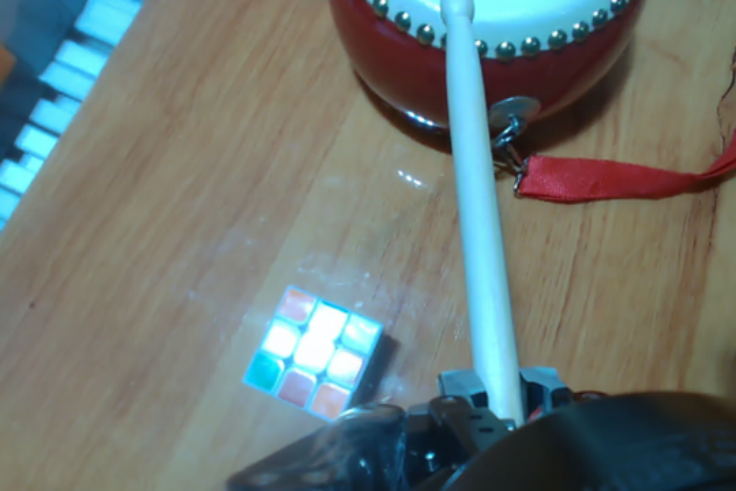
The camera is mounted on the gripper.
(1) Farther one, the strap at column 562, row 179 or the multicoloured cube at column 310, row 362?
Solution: The strap.
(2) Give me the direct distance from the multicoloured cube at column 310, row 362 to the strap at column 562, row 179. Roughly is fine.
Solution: 19 centimeters.
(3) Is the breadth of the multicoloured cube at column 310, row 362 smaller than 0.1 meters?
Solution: Yes.
